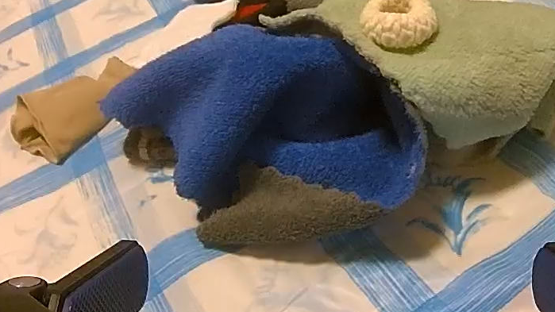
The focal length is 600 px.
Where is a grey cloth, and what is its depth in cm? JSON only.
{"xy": [286, 219], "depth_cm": 29.3}
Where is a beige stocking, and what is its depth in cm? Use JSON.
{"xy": [55, 119], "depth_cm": 38.7}
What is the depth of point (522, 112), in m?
0.29
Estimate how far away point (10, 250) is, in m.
0.33
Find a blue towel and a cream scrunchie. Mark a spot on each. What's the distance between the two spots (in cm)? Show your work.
Blue towel: at (277, 102), depth ~ 30.1 cm
Cream scrunchie: at (398, 21), depth ~ 29.8 cm
Gap across the image ~ 7.4 cm
Depth gap = 30.1 - 29.8 = 0.3 cm
Straight-line distance = sqrt(gap across the image**2 + depth gap**2) = sqrt(7.4**2 + 0.3**2) = 7.4 cm
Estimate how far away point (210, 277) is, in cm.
29.7
